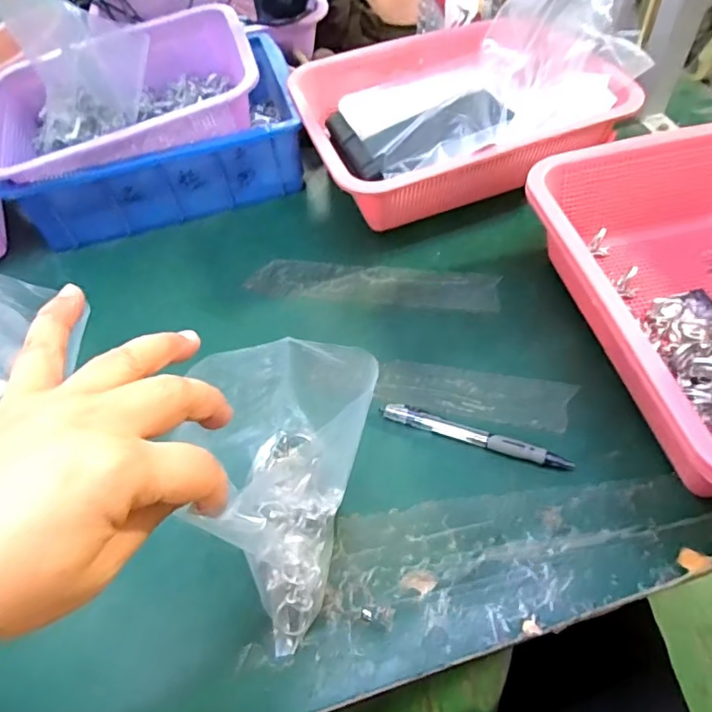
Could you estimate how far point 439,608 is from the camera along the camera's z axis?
33.8cm

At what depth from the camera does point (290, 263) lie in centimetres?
53.6

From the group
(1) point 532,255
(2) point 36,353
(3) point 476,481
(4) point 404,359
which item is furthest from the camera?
(1) point 532,255

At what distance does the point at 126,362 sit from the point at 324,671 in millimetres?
222

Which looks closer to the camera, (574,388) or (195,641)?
(195,641)

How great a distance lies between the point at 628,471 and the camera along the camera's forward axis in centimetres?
38.0

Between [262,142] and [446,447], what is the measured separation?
340mm

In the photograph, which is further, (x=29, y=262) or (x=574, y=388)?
(x=29, y=262)

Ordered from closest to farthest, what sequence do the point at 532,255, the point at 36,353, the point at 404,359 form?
1. the point at 36,353
2. the point at 404,359
3. the point at 532,255

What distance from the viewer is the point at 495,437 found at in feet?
1.284

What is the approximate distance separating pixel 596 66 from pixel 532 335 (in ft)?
0.947

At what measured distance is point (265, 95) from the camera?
0.663m

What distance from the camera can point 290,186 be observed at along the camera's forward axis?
23.06 inches

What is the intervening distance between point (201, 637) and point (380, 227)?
37.1 cm

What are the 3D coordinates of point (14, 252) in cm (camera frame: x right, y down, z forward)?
(-35.7, -10.8, 57.7)

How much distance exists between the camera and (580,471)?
0.381 meters

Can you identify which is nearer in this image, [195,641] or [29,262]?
[195,641]

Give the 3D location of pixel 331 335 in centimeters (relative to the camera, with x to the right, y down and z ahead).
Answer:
(-2.1, -1.7, 47.0)

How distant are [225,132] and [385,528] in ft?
1.324

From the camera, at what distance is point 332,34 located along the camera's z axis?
71.3 centimetres

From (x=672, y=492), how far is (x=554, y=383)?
106 millimetres

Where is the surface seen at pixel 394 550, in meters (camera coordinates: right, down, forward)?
(0.025, 0.127, 0.361)

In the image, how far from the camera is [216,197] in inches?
22.64
